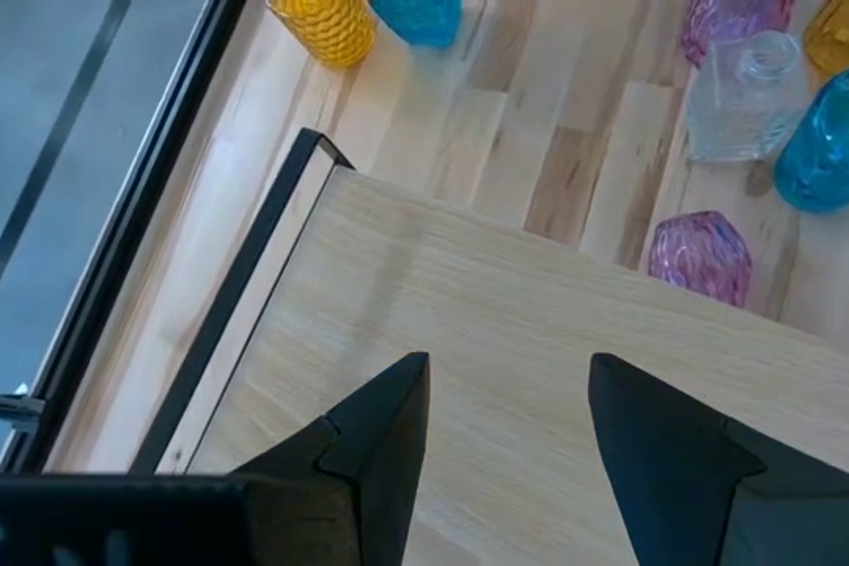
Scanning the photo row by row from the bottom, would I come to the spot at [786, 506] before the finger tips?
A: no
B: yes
B
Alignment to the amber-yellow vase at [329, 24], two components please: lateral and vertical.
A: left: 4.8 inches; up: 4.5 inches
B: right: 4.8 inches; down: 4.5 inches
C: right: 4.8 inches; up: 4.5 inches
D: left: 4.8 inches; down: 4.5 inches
A
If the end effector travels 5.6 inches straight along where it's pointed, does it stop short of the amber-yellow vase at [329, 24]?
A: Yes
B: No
A
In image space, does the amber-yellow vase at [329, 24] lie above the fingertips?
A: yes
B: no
A
